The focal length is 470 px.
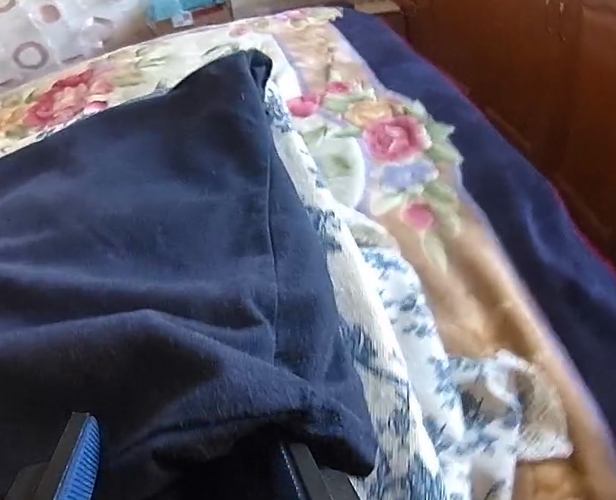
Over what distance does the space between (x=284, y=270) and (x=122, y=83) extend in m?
1.026

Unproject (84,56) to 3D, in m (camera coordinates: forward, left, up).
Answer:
(1.722, 0.894, 0.860)

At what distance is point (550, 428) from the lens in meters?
0.364

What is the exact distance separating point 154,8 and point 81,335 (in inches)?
73.54

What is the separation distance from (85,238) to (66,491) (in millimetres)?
131

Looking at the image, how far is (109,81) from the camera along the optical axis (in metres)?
1.025

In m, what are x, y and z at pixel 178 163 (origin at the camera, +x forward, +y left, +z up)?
(0.211, 0.059, 0.041)

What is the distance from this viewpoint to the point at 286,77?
0.917 m

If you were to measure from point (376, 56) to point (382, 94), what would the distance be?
0.188 meters

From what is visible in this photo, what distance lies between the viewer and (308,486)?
0.085 meters

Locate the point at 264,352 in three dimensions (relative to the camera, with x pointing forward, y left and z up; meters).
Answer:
(0.131, 0.012, -0.029)

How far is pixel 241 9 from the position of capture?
1.768m

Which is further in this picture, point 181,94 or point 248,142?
point 181,94

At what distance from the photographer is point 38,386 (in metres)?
0.120

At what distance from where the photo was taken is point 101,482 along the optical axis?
0.100 metres

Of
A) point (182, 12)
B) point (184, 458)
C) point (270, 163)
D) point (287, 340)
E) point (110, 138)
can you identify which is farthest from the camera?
point (182, 12)

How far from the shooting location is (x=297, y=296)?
0.494 ft

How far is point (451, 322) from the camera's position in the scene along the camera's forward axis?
0.464m

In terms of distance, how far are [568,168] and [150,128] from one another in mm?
1236

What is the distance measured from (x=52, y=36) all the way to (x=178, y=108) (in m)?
1.877

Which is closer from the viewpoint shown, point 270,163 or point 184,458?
point 184,458

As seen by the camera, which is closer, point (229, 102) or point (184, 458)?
point (184, 458)

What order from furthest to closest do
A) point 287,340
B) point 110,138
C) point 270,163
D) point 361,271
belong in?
point 110,138 > point 270,163 > point 361,271 > point 287,340
